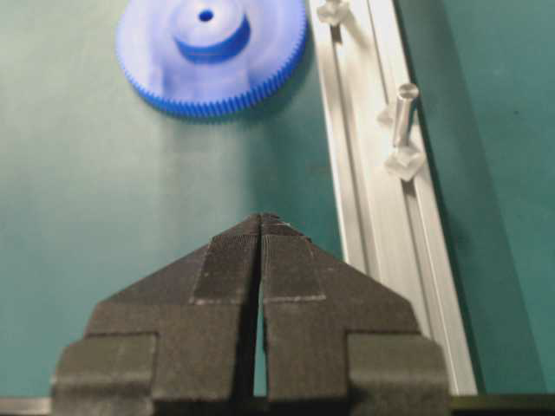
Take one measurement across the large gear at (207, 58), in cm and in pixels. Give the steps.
Real size ≈ 14.2 cm
Endpoints: (118, 58), (300, 58)
Apparent size = 300 - 118 = 182 px
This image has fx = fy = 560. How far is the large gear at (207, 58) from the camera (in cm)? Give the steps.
Depth = focal length * real size / apparent size = 560 * 14.2 / 182 = 43.7 cm
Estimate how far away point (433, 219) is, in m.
0.350
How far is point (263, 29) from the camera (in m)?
0.423
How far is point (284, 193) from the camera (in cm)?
38.6
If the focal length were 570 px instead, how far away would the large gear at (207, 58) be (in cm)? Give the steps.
Depth = focal length * real size / apparent size = 570 * 14.2 / 182 = 44.5 cm
